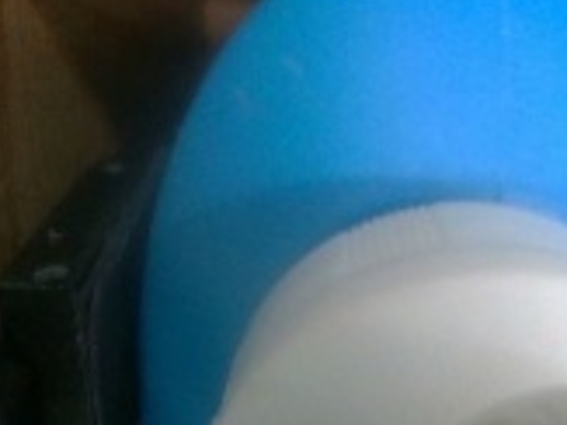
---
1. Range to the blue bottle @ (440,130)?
6.8 centimeters
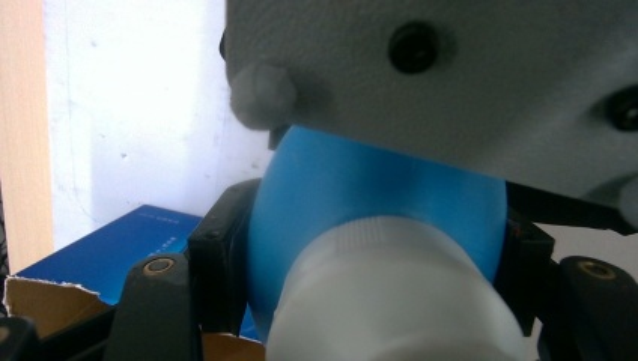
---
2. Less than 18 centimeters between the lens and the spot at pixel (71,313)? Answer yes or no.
no
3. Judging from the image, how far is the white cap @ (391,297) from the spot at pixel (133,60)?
38.9 centimeters
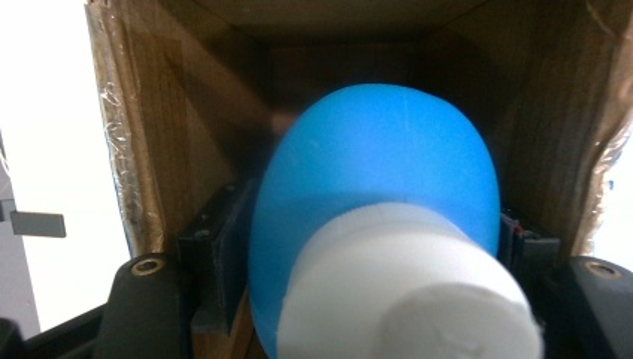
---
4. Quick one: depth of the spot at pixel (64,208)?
26.7 centimeters
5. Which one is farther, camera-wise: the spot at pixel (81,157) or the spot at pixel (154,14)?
the spot at pixel (81,157)
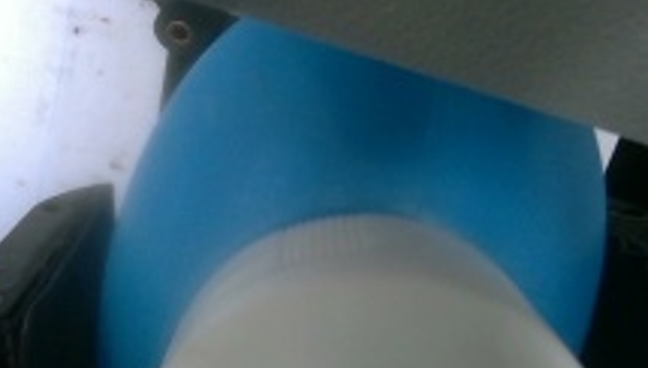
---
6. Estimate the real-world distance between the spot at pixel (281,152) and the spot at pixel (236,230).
1.1 centimeters
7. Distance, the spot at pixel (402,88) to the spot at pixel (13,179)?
34.1 centimeters
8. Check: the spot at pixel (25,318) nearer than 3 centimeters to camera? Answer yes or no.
no
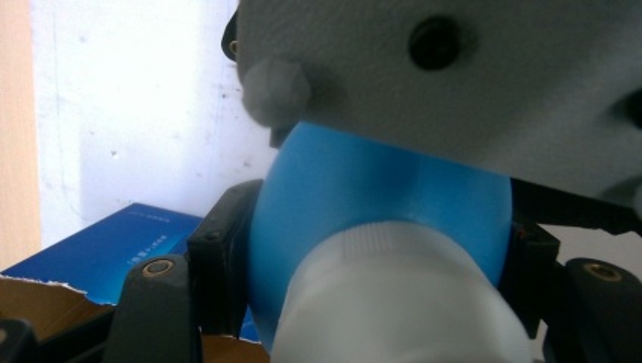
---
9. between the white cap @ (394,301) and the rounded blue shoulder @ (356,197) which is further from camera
the rounded blue shoulder
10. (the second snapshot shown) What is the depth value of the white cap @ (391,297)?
5.0 centimeters
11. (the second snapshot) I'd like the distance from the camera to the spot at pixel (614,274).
6.9 centimeters
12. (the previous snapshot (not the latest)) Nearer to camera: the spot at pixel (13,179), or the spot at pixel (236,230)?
the spot at pixel (236,230)
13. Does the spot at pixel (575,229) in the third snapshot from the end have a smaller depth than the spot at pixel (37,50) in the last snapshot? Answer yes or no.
yes
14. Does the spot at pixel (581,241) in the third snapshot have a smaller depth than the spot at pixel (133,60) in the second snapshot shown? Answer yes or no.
yes
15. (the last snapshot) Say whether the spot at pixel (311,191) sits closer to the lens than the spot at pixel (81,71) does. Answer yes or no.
yes
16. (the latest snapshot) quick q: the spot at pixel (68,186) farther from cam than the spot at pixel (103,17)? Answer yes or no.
yes
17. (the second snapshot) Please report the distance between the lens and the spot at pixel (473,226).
7.6 centimeters
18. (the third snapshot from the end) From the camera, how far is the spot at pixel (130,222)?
6.2 centimeters
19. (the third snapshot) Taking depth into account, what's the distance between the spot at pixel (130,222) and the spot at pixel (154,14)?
4.6 centimeters
